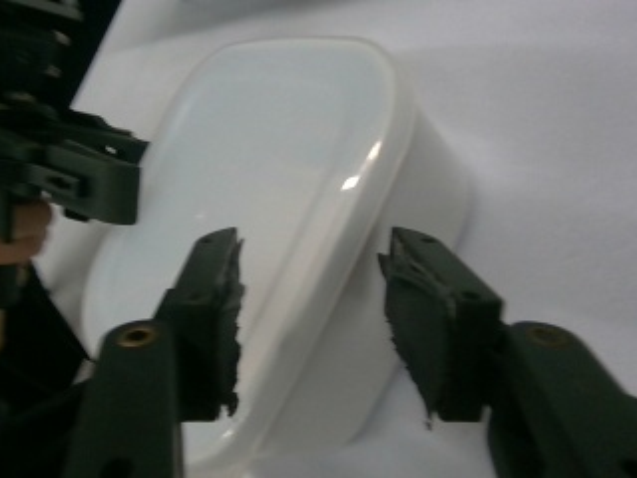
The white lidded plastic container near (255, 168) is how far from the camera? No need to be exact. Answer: Its depth is about 13 centimeters.
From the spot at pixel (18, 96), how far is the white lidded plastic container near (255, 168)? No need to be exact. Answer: I get 17 centimeters.
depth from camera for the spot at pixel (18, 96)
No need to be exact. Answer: 21 centimeters or so.
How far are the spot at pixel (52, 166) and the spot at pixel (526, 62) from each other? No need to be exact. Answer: Around 18 centimeters, point to point.
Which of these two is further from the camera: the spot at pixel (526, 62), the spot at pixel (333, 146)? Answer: I'd go with the spot at pixel (526, 62).
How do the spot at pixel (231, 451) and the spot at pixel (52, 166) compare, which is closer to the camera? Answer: The spot at pixel (231, 451) is nearer.
